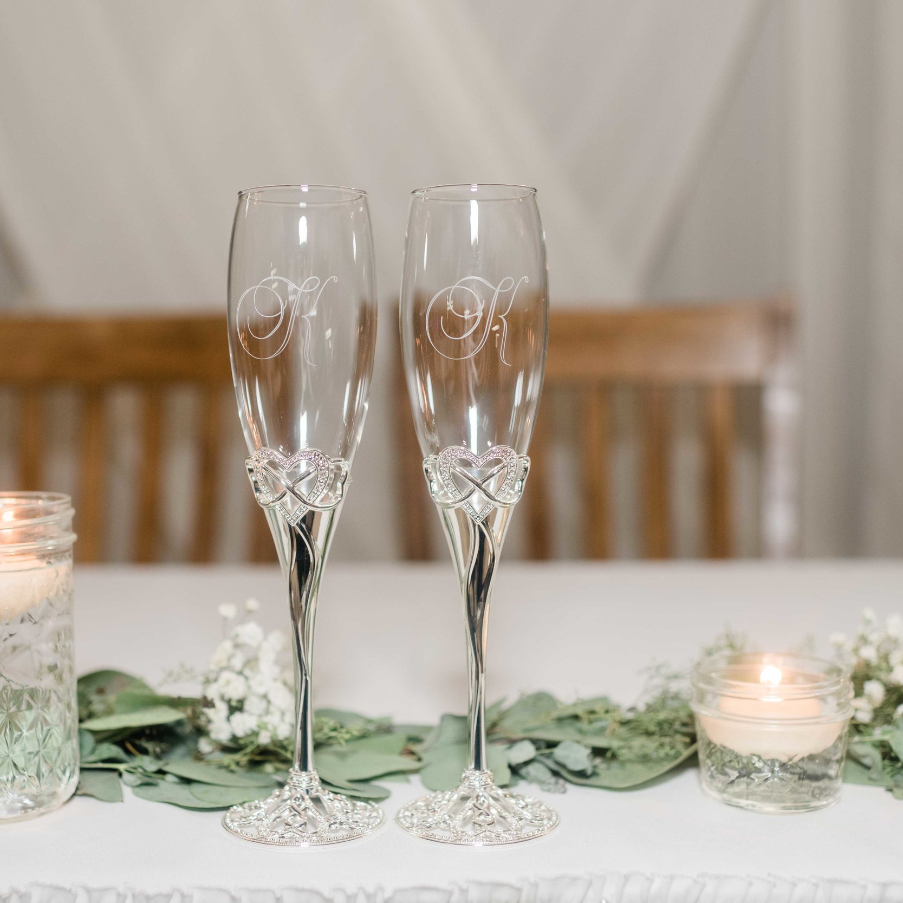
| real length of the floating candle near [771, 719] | 58 millimetres |
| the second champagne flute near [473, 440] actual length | 260 millimetres |
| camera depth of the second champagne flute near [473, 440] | 673 millimetres |
